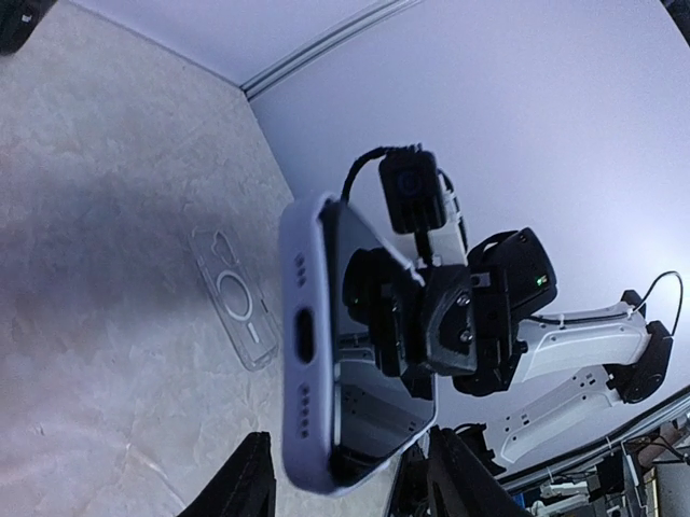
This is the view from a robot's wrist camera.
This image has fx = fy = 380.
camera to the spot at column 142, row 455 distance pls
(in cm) 20cm.
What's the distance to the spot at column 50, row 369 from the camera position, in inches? 7in.
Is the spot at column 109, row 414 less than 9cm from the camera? Nope.
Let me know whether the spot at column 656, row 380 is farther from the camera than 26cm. Yep.
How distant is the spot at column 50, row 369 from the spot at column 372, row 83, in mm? 696mm.
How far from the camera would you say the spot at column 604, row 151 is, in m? 0.58m.
